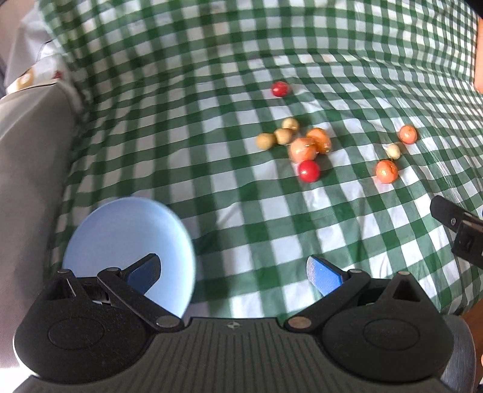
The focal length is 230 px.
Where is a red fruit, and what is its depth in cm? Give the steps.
Location: (309, 171)
Edges: (309, 160), (309, 182)
Span in the image = 182 - 160 = 22 px
Real span ≈ 3.0 cm
Distance from the camera = focal length * real span / span in the image = 230 * 3.0 / 22 = 31.4 cm
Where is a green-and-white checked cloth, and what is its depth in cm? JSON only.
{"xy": [175, 79], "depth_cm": 43.3}
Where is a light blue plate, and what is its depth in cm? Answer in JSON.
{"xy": [129, 228], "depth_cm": 27.6}
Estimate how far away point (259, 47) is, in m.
0.432
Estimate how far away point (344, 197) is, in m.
0.283
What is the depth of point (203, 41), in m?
0.410
